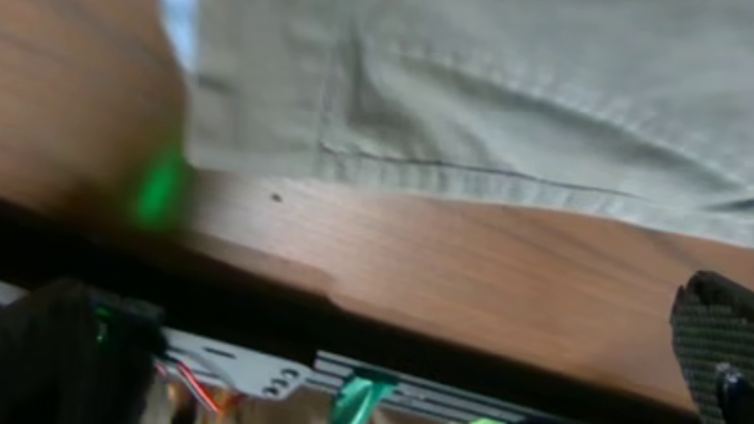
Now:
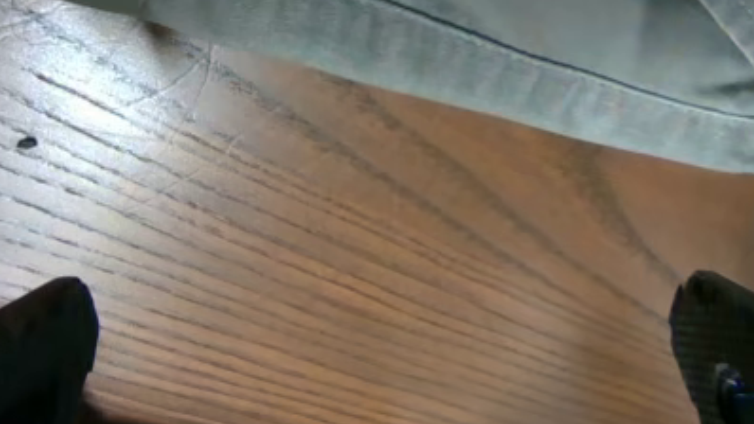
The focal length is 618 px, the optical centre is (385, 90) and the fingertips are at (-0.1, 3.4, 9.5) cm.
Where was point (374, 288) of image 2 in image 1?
[494, 274]
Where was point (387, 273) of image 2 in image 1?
[500, 268]
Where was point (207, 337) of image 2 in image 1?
[389, 284]
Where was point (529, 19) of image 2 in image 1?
[555, 167]
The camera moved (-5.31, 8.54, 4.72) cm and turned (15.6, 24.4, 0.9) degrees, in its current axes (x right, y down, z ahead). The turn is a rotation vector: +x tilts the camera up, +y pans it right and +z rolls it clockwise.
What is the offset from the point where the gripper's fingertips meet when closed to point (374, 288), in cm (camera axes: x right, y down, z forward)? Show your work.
Match in image 1: (494, 274)
Lens distortion: small
Without the rotation = (494, 274) rotated by (-15.6, -24.4, -0.9) degrees = (226, 486)
Disparity in y = 486 - 288 = 198 px
Pixels from centre = 486 - 90 = 396 px
Depth = (focal length * move down - pixels from centre * move ahead) / disparity = (618 * 8.54 - 396 * 4.72) / 198 = (5277.72 - 1869.12) / 198 = 3408.6 / 198 = 17.2 cm
Right of the camera = (x - centre x) * depth / focal length = (374 - 385) * 17.2 / 618 = -0.3 cm
Down from the camera = (y - centre y) * depth / focal length = (288 - 90) * 17.2 / 618 = 5.5 cm
Offset = (right, down, depth) - fingertips = (-0.3, 5.5, 17.2) - (-0.1, 3.4, 9.5) = (-0.2, 2.1, 7.7) cm
If I closed now, would that point be between the fingertips? no
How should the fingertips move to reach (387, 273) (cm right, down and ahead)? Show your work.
Match in image 1: (500, 268)
Lens distortion: small
Without the rotation = (500, 268) rotated by (-15.6, -24.4, -0.9) degrees = (233, 477)
Disparity in y = 477 - 273 = 204 px
Pixels from centre = 477 - 90 = 387 px
Depth = (focal length * move down - pixels from centre * move ahead) / disparity = (618 * 8.54 - 387 * 4.72) / 204 = (5277.72 - 1826.64) / 204 = 3451.08 / 204 = 16.9 cm
Right of the camera = (x - centre x) * depth / focal length = (387 - 385) * 16.9 / 618 = 0.1 cm
Down from the camera = (y - centre y) * depth / focal length = (273 - 90) * 16.9 / 618 = 5.0 cm
Offset = (right, down, depth) - fingertips = (0.1, 5.0, 16.9) - (-0.1, 3.4, 9.5) = (0.2, 1.6, 7.4) cm
If I closed now, would that point be between the fingertips? no
